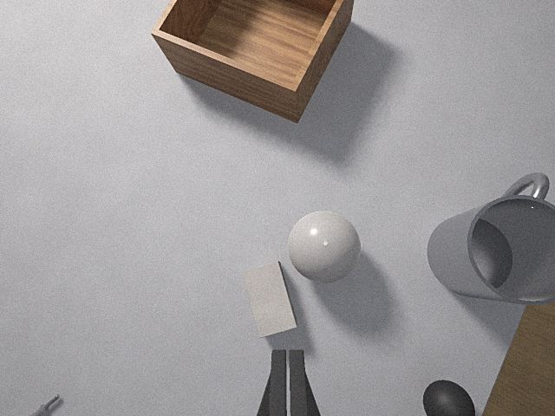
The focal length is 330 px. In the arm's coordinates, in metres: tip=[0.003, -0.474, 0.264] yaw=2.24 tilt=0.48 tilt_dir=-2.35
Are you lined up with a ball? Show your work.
Ball: pixel (323, 246)
Spot straight below the gripper: (301, 305)
Error right in the image ~ 0.022 m
Error up in the image ~ 0.052 m
Image right, in the arm's axes = (cos(yaw), sin(yaw)) = (cos(2.24), sin(2.24)) = (-0.620, 0.784)
Image up, in the arm's axes = (-sin(yaw), cos(yaw)) = (-0.784, -0.620)
Move = error right * image right + error up * image up = 0.022 * (-0.620, 0.784) + 0.052 * (-0.784, -0.620) = (-0.054, -0.015) m
Goal = tip + move = (0.003, -0.474) + (-0.054, -0.015) = (-0.051, -0.489) m
Distance to move = sqrt((-0.054)**2 + (-0.015)**2) = 0.056 m
Lined up (within 0.02 m)? 0.056 >= 0.02, so no
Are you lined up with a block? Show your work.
Block: pixel (270, 299)
Spot straight below the gripper: (301, 305)
Error right in the image ~ -0.028 m
Error up in the image ~ 0.007 m
Image right, in the arm's axes = (cos(yaw), sin(yaw)) = (cos(2.24), sin(2.24)) = (-0.620, 0.784)
Image up, in the arm's axes = (-sin(yaw), cos(yaw)) = (-0.784, -0.620)
Move = error right * image right + error up * image up = -0.028 * (-0.620, 0.784) + 0.007 * (-0.784, -0.620) = (0.012, -0.026) m
Goal = tip + move = (0.003, -0.474) + (0.012, -0.026) = (0.015, -0.500) m
Distance to move = sqrt(0.012**2 + (-0.026)**2) = 0.029 m
Lined up (within 0.02 m)? 0.029 >= 0.02, so no
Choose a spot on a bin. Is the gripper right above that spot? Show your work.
Bin: pixel (255, 44)
Spot straight below the gripper: (301, 305)
Error right in the image ~ -0.047 m
Error up in the image ~ 0.299 m
Image right, in the arm's axes = (cos(yaw), sin(yaw)) = (cos(2.24), sin(2.24)) = (-0.620, 0.784)
Image up, in the arm's axes = (-sin(yaw), cos(yaw)) = (-0.784, -0.620)
Move = error right * image right + error up * image up = -0.047 * (-0.620, 0.784) + 0.299 * (-0.784, -0.620) = (-0.205, -0.222) m
Goal = tip + move = (0.003, -0.474) + (-0.205, -0.222) = (-0.202, -0.696) m
Distance to move = sqrt((-0.205)**2 + (-0.222)**2) = 0.302 m
Lined up (within 0.02 m)? 0.302 >= 0.02, so no
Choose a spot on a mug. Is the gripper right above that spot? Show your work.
Mug: pixel (500, 247)
Spot straight below the gripper: (301, 305)
Error right in the image ~ 0.195 m
Error up in the image ~ 0.053 m
Image right, in the arm's axes = (cos(yaw), sin(yaw)) = (cos(2.24), sin(2.24)) = (-0.620, 0.784)
Image up, in the arm's axes = (-sin(yaw), cos(yaw)) = (-0.784, -0.620)
Move = error right * image right + error up * image up = 0.195 * (-0.620, 0.784) + 0.053 * (-0.784, -0.620) = (-0.162, 0.120) m
Goal = tip + move = (0.003, -0.474) + (-0.162, 0.120) = (-0.159, -0.354) m
Distance to move = sqrt((-0.162)**2 + 0.120**2) = 0.202 m
Lined up (within 0.02 m)? 0.202 >= 0.02, so no
